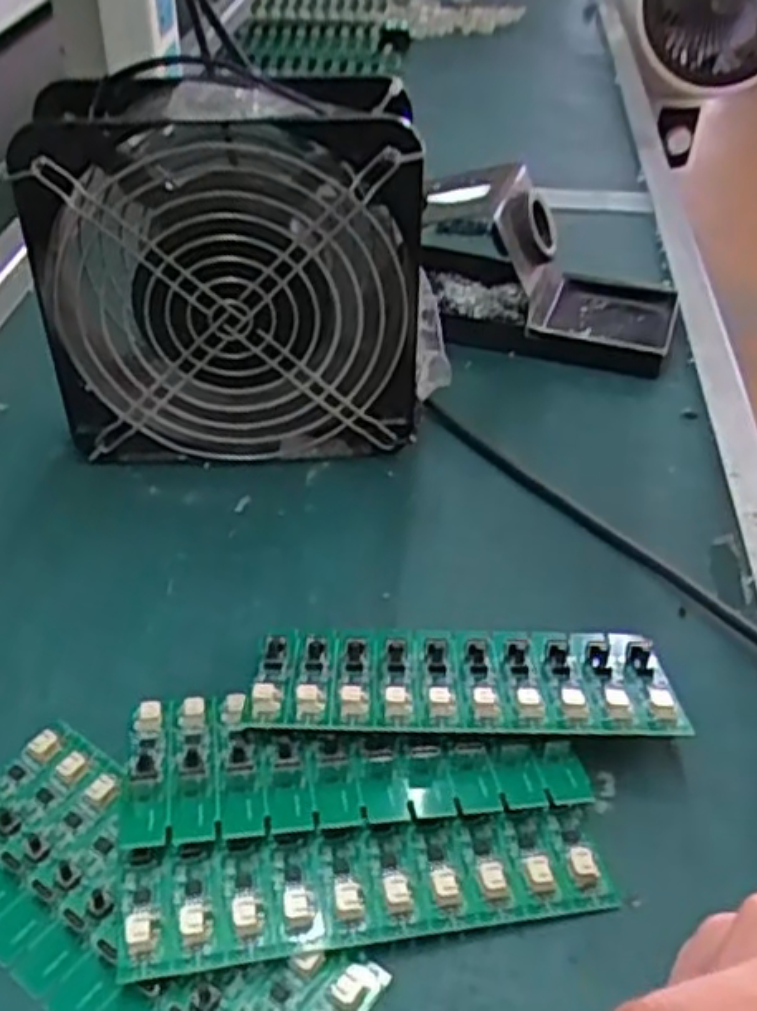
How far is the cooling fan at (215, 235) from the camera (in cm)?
41.2
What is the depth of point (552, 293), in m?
0.478
